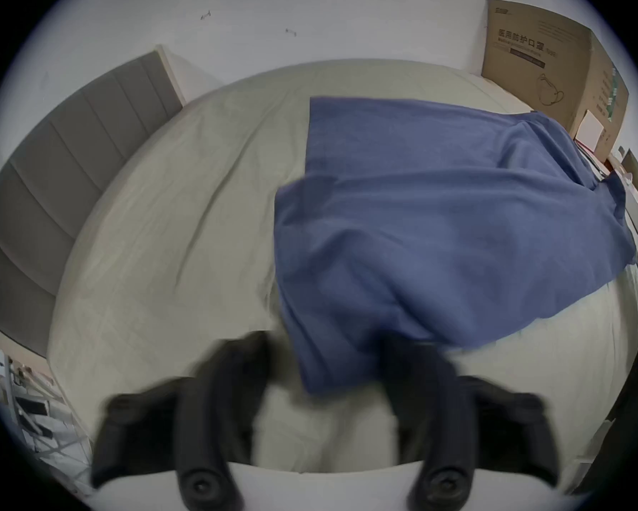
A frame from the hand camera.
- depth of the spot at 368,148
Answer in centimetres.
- Approx. 18.6 centimetres.
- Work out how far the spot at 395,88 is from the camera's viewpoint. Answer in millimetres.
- Approx. 296 millimetres.
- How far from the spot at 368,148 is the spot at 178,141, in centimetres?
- Approx. 39.4 centimetres.
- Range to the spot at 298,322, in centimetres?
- Approx. 11.4 centimetres.
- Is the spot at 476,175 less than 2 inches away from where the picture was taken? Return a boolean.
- False
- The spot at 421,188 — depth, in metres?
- Approx. 0.147 metres.
